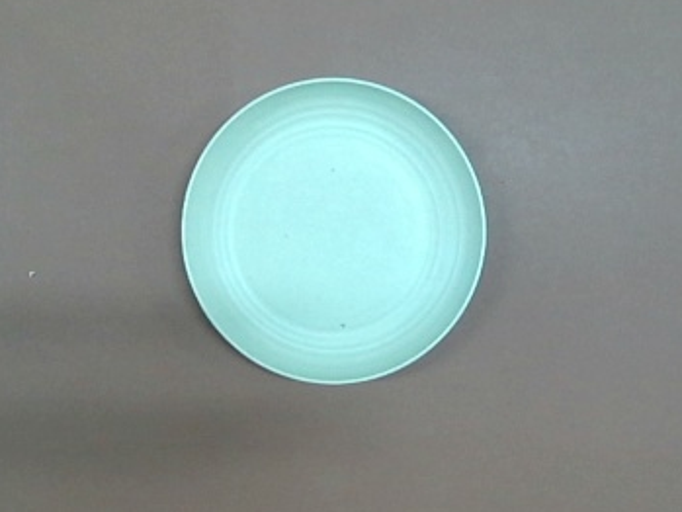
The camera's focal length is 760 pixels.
Q1. Determine whether the green plate is wider than 340 millimetres. (Y/N)
A1. N

Q2. Estimate the distance between the camera and the green plate. A rough figure will do. Write numbers in words.
A2. five hundred seventy-five millimetres

